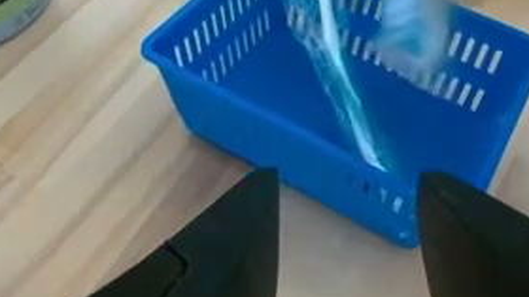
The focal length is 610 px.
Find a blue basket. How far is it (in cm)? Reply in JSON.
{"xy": [225, 52], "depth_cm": 31.6}
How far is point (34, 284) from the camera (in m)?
0.246
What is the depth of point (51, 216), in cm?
26.8
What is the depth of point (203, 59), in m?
0.300
